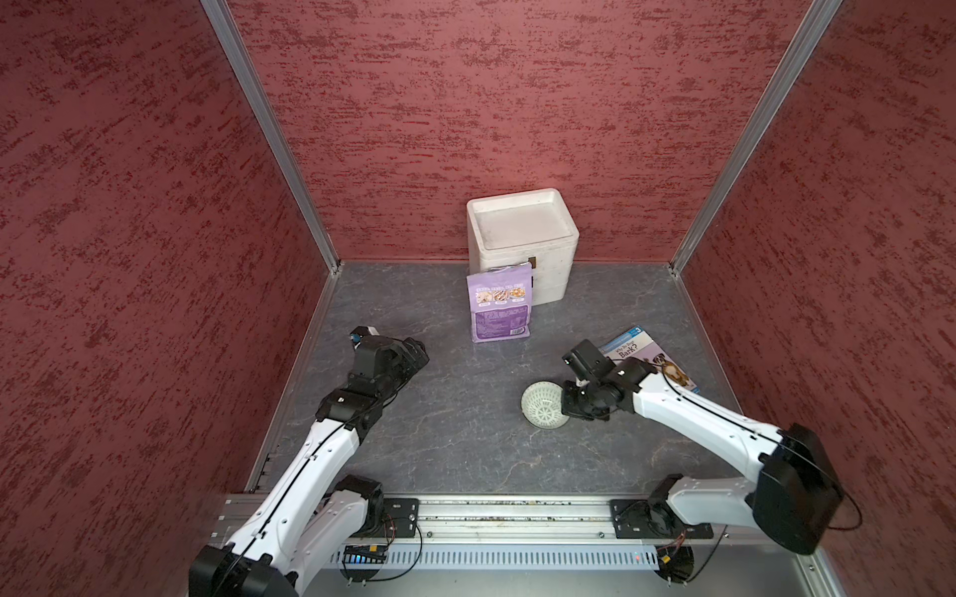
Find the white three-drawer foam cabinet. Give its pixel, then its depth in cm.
(540, 229), 98.9 cm
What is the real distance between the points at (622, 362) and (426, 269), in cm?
77.2
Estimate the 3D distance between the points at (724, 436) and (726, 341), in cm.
67.6
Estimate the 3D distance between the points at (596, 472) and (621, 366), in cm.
35.2
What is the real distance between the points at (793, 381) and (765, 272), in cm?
26.3
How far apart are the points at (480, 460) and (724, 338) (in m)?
0.771
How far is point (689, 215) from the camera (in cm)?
112.0
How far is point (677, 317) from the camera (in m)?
1.099
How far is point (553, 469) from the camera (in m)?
0.819
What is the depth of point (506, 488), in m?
0.795
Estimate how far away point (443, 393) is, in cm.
93.5
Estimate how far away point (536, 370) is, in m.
0.982
